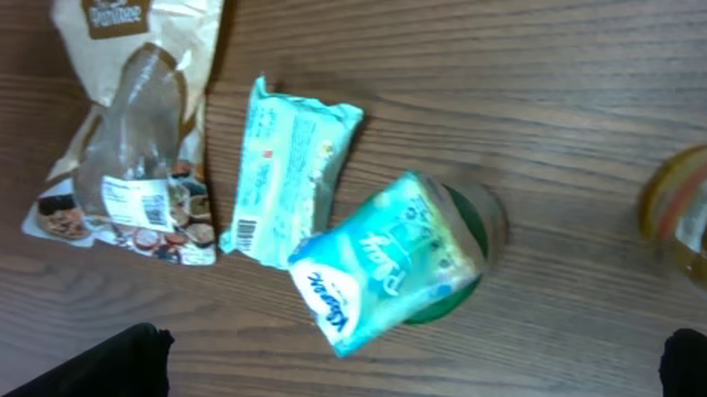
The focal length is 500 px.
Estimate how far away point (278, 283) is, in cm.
35.1
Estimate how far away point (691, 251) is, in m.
0.152
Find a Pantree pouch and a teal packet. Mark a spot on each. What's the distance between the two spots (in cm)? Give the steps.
Pantree pouch: at (122, 198), depth ≈ 33.7 cm
Teal packet: at (298, 136), depth ≈ 30.8 cm
Offset in the image plane ≈ 13.6 cm
Depth offset = 33.7 − 30.8 = 2.9 cm
Straight-line distance = √(offset in the image plane² + depth offset²) = √(13.6² + 2.9²) = 13.9 cm
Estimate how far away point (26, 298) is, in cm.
43.7
